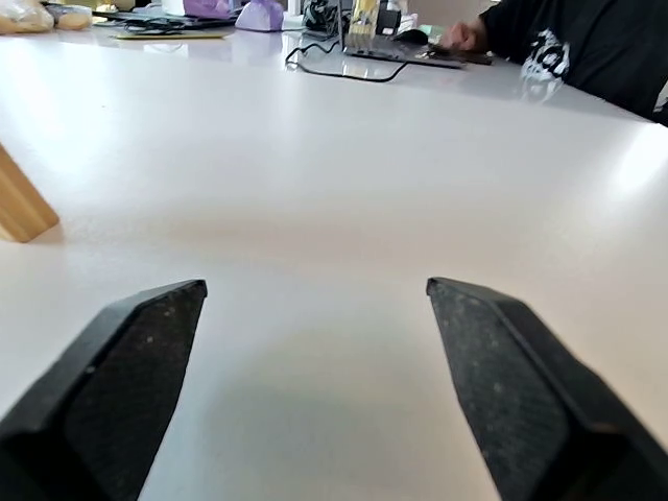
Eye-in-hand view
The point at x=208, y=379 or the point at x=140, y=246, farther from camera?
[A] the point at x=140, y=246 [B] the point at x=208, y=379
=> A
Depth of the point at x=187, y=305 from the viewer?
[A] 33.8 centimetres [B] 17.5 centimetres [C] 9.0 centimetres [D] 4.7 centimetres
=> C
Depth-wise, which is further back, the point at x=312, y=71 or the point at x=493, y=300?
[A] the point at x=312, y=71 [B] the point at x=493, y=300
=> A
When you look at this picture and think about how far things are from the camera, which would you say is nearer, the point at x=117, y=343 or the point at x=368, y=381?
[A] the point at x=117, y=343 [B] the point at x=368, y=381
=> A
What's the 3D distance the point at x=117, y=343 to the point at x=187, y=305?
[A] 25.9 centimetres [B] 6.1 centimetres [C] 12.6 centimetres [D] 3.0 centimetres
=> D
